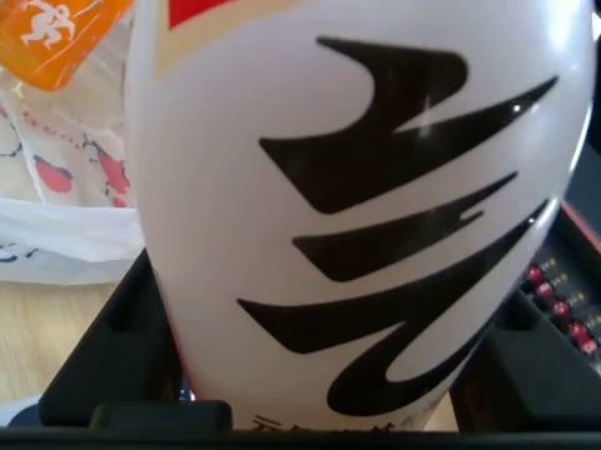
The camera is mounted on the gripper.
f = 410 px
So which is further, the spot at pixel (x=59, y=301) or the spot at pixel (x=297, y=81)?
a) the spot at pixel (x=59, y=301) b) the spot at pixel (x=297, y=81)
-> a
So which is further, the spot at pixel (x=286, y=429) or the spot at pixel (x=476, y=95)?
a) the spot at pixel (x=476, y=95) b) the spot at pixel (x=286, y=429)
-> b
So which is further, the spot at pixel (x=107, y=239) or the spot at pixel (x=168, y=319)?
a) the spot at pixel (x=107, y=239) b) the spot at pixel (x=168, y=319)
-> a
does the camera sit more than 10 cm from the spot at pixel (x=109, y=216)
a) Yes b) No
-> a
